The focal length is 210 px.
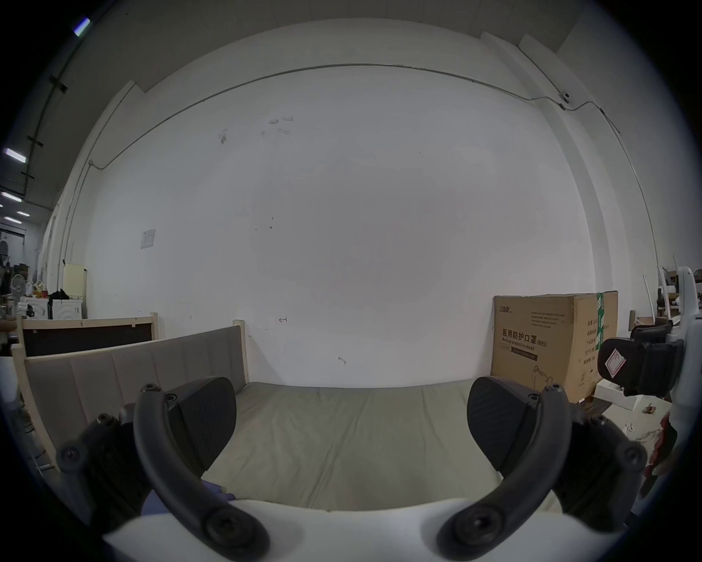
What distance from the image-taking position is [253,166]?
1197 millimetres

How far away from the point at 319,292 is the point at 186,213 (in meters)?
1.204

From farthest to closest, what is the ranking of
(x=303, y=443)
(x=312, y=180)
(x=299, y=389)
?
(x=312, y=180) > (x=299, y=389) > (x=303, y=443)

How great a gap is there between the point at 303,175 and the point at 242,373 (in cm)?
125.4

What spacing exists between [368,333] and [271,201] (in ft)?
3.204

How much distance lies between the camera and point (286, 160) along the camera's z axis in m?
1.192

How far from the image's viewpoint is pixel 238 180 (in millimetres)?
1192

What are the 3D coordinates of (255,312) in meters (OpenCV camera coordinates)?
(-0.564, 0.179, 1.130)

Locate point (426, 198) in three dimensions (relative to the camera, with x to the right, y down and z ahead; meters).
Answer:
(0.452, -0.502, 1.135)

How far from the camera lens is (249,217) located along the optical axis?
3.840 feet

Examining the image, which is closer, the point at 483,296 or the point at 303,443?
the point at 303,443

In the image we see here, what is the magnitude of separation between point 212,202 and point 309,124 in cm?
88.9

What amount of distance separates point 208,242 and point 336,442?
1.349 metres

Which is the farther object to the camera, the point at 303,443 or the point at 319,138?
the point at 319,138

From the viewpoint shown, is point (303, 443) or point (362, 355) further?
point (362, 355)

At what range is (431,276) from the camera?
110.7cm

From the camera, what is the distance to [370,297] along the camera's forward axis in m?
1.115

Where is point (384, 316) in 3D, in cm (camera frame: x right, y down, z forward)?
(18.0, 18.5, 110.4)

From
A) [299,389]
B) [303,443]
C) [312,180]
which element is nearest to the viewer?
[303,443]

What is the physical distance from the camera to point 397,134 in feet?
3.842

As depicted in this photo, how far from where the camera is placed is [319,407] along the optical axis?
0.838m

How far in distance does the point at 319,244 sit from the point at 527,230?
1.408 m

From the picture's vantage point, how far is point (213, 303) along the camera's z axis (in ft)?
3.737
